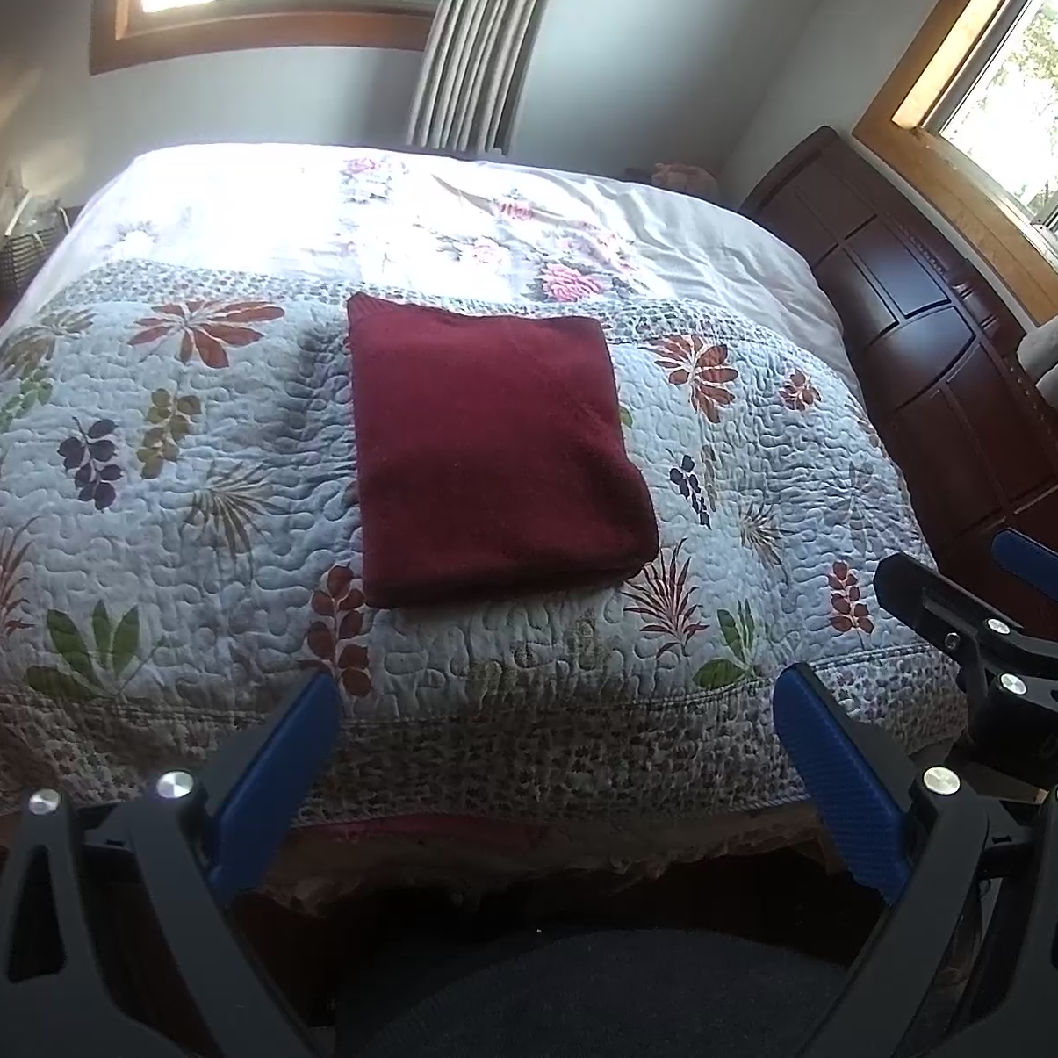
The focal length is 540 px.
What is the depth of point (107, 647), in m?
0.307
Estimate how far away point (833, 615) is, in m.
0.593
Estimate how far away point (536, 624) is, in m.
0.420
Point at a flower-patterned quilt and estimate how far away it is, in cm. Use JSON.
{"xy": [145, 530], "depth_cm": 35.1}
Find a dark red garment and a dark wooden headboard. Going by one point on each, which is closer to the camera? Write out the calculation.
Dark red garment: pixel (492, 447), depth ≈ 41.4 cm
Dark wooden headboard: pixel (935, 372), depth ≈ 98.5 cm
Depths: 41.4 < 98.5
Closer: dark red garment
